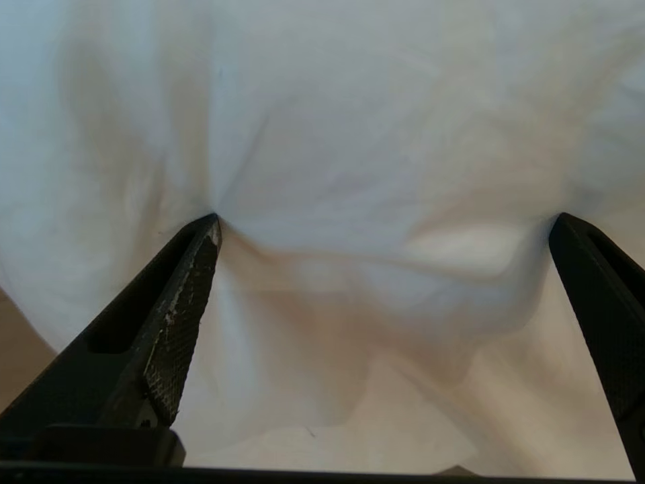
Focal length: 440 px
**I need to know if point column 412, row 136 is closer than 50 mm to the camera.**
No.

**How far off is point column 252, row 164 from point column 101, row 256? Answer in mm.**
62 mm.

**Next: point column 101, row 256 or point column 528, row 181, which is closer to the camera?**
Point column 528, row 181.

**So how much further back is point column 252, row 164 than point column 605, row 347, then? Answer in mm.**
22 mm.

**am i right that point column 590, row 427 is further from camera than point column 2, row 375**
No.

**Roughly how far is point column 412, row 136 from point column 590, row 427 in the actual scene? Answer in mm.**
125 mm.

